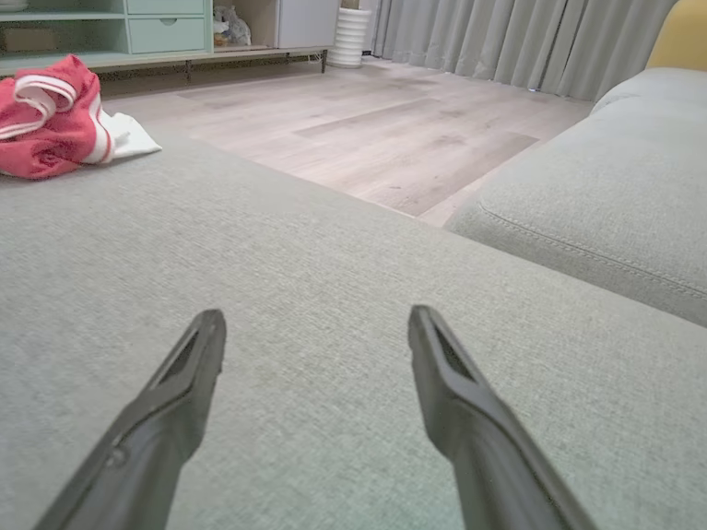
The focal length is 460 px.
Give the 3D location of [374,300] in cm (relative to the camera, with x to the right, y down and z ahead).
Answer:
(1.1, 1.9, 24.3)

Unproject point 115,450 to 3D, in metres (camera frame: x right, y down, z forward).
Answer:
(-0.037, 0.029, 0.066)

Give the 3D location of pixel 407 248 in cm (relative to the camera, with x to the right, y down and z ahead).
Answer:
(3.6, -1.1, 31.4)

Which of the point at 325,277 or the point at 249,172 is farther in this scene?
the point at 249,172

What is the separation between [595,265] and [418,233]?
0.217 m

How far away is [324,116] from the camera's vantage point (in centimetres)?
207.9

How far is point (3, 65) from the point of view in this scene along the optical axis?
5.034ft

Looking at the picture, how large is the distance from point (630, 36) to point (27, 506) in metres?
3.698

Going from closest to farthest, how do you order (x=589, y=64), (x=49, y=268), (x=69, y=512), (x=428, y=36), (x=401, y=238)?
1. (x=69, y=512)
2. (x=49, y=268)
3. (x=401, y=238)
4. (x=589, y=64)
5. (x=428, y=36)

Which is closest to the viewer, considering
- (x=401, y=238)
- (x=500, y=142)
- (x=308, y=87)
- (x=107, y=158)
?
(x=401, y=238)

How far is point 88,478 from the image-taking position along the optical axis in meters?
0.061

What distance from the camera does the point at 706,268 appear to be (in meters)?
0.435

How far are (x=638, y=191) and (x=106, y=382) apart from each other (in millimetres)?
567

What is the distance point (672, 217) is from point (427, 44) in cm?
357.4

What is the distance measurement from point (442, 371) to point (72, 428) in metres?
0.143

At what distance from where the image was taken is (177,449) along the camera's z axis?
0.077m

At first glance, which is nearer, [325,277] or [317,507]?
[317,507]

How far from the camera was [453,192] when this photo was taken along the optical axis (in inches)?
58.50

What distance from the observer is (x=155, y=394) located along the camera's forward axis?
8.0cm

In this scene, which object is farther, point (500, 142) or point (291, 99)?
point (291, 99)

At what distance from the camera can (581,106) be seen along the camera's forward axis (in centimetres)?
303.9

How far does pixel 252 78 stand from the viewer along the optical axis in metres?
2.597

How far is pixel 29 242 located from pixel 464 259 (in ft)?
0.892
